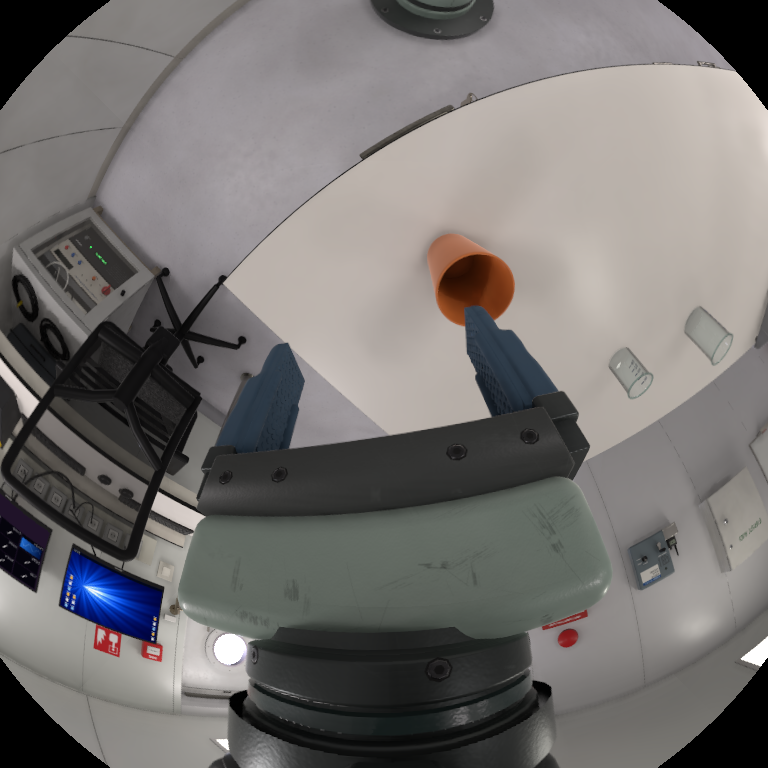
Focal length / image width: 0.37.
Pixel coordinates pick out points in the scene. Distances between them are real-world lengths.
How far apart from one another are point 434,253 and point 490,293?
0.229ft

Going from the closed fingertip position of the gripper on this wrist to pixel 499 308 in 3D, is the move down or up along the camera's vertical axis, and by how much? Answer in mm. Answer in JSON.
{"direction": "up", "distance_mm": 51}

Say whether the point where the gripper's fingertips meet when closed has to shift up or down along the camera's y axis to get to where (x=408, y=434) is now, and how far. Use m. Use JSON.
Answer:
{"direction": "down", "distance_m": 0.033}

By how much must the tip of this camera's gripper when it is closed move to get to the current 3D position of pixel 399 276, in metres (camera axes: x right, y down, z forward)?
(0.021, -0.107, 0.169)

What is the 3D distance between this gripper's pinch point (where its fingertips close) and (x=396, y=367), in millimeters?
267

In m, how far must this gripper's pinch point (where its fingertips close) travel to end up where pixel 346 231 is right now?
0.199

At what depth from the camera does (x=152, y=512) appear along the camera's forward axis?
97.1 centimetres

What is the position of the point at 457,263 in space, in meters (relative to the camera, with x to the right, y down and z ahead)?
(0.086, -0.141, 0.305)

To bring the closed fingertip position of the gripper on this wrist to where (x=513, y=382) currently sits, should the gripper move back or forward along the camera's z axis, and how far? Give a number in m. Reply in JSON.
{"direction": "back", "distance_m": 0.063}

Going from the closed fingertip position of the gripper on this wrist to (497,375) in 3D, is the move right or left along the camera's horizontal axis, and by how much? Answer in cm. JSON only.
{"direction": "right", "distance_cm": 4.3}

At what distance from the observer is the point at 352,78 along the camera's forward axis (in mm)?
616

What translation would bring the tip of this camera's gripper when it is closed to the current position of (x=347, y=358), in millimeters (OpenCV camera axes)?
(-50, -16, 252)

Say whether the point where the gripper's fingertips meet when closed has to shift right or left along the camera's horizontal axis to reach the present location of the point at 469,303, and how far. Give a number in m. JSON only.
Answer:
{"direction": "right", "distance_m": 0.092}

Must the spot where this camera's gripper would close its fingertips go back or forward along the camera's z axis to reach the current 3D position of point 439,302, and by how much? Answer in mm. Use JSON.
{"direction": "forward", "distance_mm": 92}

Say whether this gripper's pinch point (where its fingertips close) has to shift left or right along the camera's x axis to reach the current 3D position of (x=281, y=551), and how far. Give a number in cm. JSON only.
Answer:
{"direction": "left", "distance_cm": 1.8}

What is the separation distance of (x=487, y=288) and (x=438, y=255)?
0.065m

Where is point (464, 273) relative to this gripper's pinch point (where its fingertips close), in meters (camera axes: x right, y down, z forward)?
(0.099, -0.112, 0.162)

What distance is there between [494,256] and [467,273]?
0.107 meters

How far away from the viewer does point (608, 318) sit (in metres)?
0.353

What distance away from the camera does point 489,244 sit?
29.0 cm
